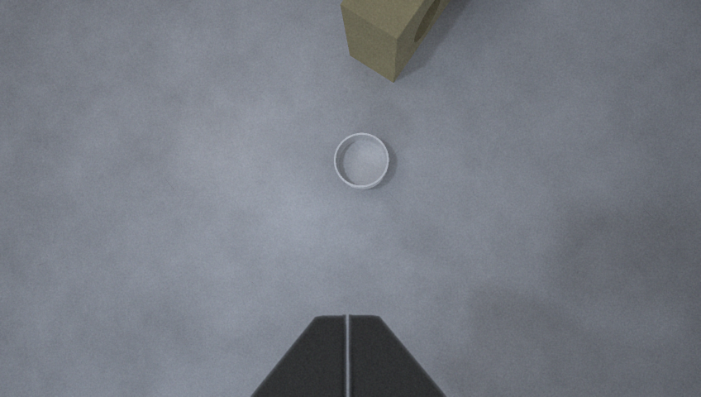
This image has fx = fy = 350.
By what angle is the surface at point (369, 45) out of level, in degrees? ~90 degrees.
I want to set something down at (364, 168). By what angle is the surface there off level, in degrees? ~0 degrees.
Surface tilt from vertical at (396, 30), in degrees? ~89 degrees.
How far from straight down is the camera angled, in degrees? ~7 degrees.
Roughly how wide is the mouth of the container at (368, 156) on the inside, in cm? ~4 cm.
